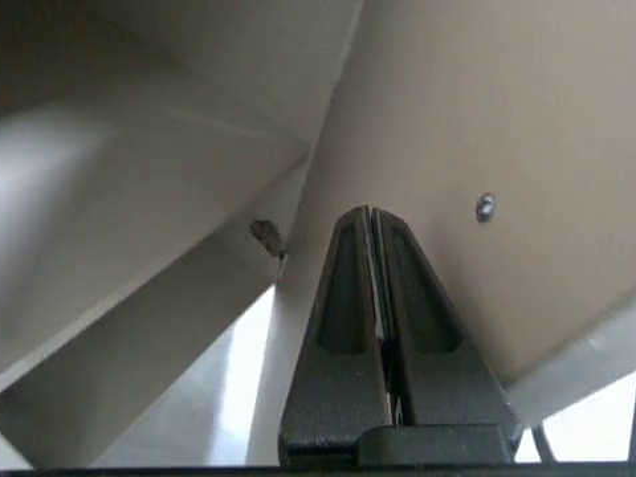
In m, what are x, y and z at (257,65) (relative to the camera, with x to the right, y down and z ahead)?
(-0.062, -0.178, 0.448)

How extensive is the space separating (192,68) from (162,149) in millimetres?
144

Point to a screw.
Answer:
(484, 207)

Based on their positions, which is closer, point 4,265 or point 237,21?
point 4,265

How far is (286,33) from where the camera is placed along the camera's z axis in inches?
16.22

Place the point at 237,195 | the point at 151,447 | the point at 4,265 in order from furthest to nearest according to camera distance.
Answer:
the point at 151,447 > the point at 237,195 > the point at 4,265

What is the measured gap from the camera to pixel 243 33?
1.431 feet

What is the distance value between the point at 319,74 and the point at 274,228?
21.6 cm

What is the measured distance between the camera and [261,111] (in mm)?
479

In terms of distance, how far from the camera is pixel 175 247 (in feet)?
1.092

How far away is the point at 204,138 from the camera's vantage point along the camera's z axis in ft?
1.405

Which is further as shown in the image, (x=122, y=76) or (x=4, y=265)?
(x=122, y=76)

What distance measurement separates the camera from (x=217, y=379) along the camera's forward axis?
677 millimetres

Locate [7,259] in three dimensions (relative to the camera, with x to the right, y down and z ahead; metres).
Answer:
(-0.202, 0.013, 0.287)

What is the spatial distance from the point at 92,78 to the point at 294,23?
8.15 inches

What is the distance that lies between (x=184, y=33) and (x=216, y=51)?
0.042m

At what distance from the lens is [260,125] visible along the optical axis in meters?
0.473

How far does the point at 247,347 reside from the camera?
27.36 inches
